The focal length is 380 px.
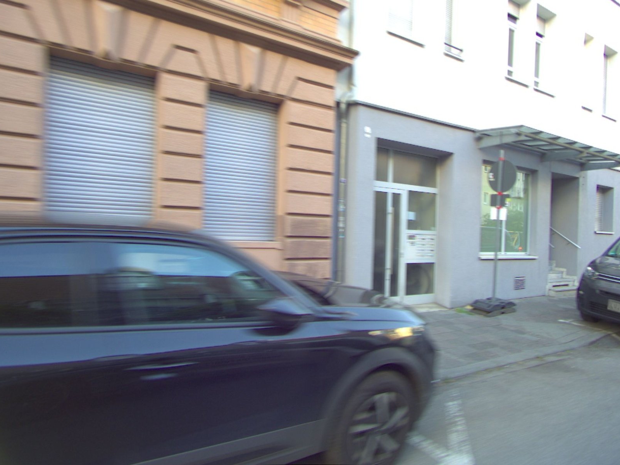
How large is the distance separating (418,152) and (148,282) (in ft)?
19.3

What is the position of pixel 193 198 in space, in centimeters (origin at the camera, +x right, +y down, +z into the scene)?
(-155, -44, 510)

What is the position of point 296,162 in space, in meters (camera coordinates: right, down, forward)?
(-0.21, -1.03, 5.86)

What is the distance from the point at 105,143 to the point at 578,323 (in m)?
7.91

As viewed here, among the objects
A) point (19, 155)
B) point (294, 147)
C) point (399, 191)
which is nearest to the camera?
point (19, 155)

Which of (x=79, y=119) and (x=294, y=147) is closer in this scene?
(x=79, y=119)

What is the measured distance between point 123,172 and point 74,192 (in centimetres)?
61

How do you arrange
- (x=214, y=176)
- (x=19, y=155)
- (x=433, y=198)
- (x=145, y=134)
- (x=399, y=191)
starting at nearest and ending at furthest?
(x=19, y=155)
(x=145, y=134)
(x=214, y=176)
(x=399, y=191)
(x=433, y=198)

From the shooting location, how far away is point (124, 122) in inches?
196

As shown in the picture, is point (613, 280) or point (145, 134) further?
point (613, 280)

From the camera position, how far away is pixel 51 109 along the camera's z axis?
456cm

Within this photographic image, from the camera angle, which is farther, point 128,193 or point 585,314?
point 585,314

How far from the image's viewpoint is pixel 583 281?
6.33 meters

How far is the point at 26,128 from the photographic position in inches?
163

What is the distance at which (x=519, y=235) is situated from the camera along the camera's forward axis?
9.31m

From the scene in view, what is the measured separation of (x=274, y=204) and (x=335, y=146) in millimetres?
1427

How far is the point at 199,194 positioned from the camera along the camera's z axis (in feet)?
16.9

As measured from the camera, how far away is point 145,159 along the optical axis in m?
5.08

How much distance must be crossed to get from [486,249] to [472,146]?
7.27ft

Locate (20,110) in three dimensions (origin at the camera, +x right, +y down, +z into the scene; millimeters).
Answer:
(-3125, -1268, 4135)

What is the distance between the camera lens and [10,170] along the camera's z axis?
413 cm

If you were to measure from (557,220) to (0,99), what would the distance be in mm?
11936

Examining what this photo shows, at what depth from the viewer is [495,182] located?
7286mm
